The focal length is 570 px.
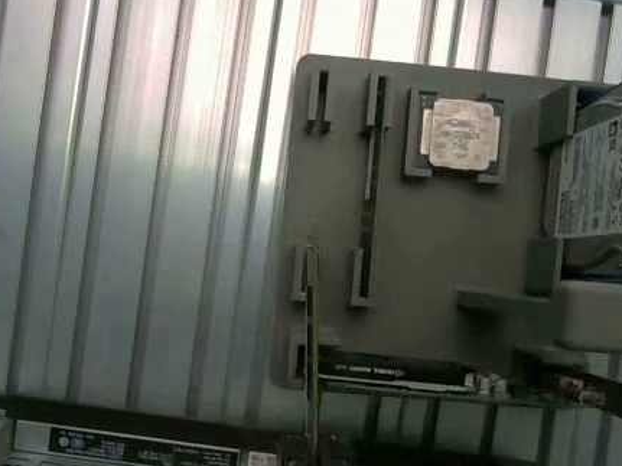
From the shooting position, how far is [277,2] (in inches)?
15.18

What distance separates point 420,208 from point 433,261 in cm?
3.5

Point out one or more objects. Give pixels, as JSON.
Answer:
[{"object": "ram", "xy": [313, 357]}]

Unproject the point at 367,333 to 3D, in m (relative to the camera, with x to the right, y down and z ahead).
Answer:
(0.036, 0.065, 0.362)

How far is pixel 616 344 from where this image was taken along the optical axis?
0.238 m

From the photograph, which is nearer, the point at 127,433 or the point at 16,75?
the point at 127,433

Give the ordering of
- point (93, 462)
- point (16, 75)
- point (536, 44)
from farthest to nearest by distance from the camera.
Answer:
point (536, 44)
point (16, 75)
point (93, 462)

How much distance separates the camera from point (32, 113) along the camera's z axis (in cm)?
36.7

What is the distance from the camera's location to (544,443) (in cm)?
38.0

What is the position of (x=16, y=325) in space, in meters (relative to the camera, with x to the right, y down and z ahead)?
(-0.191, 0.060, 0.356)

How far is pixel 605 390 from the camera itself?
29.5 centimetres

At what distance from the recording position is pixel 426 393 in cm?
29.4

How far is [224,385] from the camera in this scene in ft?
1.193

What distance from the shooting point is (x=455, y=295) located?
0.371m

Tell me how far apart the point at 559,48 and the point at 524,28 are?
2.7 cm

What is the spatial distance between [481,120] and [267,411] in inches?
9.09

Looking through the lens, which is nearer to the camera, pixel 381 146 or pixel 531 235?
pixel 381 146

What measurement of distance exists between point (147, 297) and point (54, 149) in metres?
0.115
